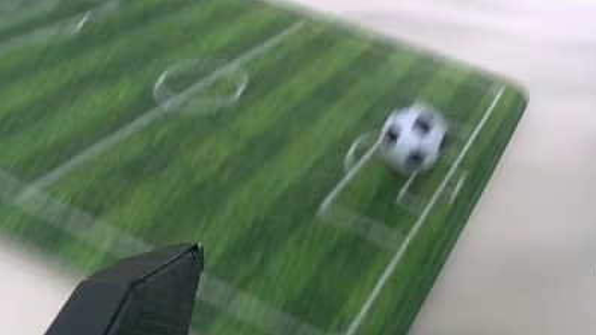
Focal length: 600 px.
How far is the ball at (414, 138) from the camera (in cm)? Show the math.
Physical span ≈ 2.5 cm
Edge pixels: (384, 122), (440, 153)
Apparent span = √((440 − 384)² + (153 − 122)²) = 64 px
Distance = focal length × physical span ÷ apparent span = 600 × 2.5 ÷ 64 = 23.4 cm
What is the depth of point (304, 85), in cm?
25.0
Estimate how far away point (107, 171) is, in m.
0.188
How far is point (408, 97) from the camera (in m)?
0.256
